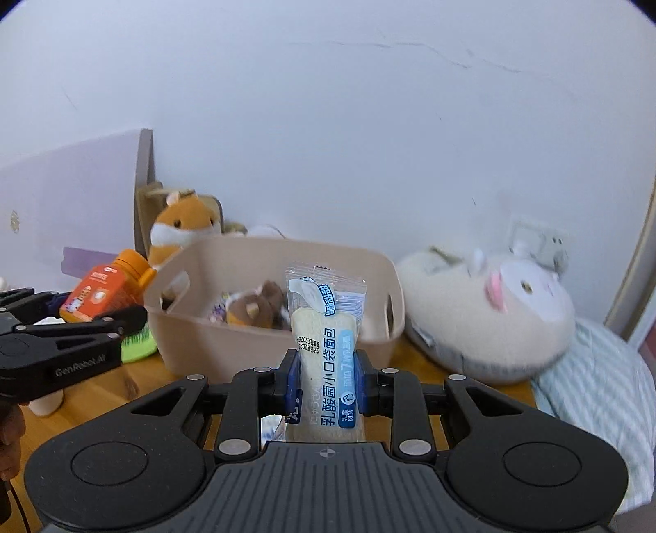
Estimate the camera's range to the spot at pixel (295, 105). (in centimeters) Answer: Maybe 48.5 centimeters.
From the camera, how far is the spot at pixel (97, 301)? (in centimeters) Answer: It's roughly 15.7 centimeters from the lens.
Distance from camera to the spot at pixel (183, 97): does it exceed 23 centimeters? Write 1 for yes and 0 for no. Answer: 1
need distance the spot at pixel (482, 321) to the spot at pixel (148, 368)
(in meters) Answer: ~0.427 meters
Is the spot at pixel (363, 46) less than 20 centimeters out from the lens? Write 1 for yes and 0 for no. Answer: 0
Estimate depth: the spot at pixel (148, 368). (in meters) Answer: Close to 0.353 meters.
